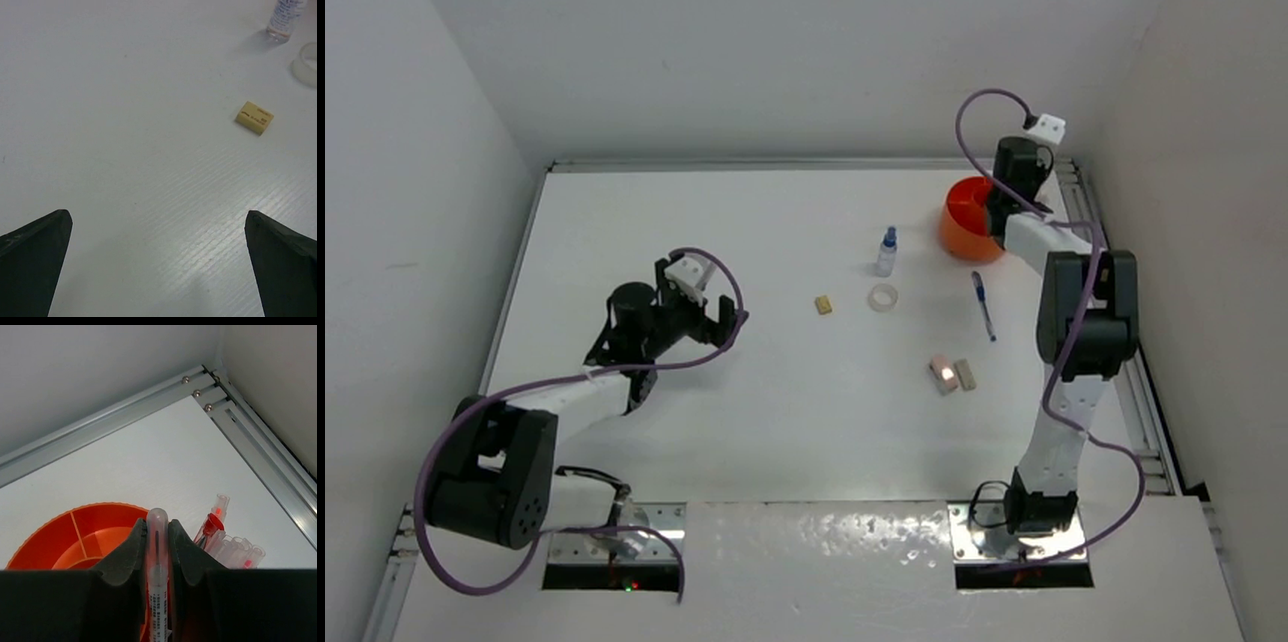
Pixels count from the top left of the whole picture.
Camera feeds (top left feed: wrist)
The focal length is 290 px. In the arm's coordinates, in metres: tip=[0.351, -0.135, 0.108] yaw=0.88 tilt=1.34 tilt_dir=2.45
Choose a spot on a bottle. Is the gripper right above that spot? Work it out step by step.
Bottle: at (285, 19)
Going straight down, the gripper lands at: (158, 260)
Offset right in the image ~ 0.142 m
Offset up in the image ~ 0.265 m
Image right, in the arm's axes = (cos(yaw), sin(yaw)) = (cos(0.88), sin(0.88)) = (0.637, 0.771)
Image up, in the arm's axes = (-sin(yaw), cos(yaw)) = (-0.771, 0.637)
Move = offset right * image right + offset up * image up = 0.142 * (0.637, 0.771) + 0.265 * (-0.771, 0.637) = (-0.114, 0.278) m
Target = tip + move = (0.351, -0.135) + (-0.114, 0.278) = (0.237, 0.143) m
Distance to move = sqrt((-0.114)**2 + 0.278**2) = 0.300 m
Lined up (within 0.02 m)? 0.300 >= 0.02, so no
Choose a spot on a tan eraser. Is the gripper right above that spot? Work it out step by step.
Tan eraser: at (255, 117)
Going straight down, the gripper lands at: (158, 260)
Offset right in the image ~ 0.096 m
Offset up in the image ~ 0.140 m
Image right, in the arm's axes = (cos(yaw), sin(yaw)) = (cos(0.88), sin(0.88)) = (0.637, 0.771)
Image up, in the arm's axes = (-sin(yaw), cos(yaw)) = (-0.771, 0.637)
Move = offset right * image right + offset up * image up = 0.096 * (0.637, 0.771) + 0.140 * (-0.771, 0.637) = (-0.047, 0.163) m
Target = tip + move = (0.351, -0.135) + (-0.047, 0.163) = (0.304, 0.028) m
Distance to move = sqrt((-0.047)**2 + 0.163**2) = 0.170 m
Lined up (within 0.02 m)? 0.170 >= 0.02, so no
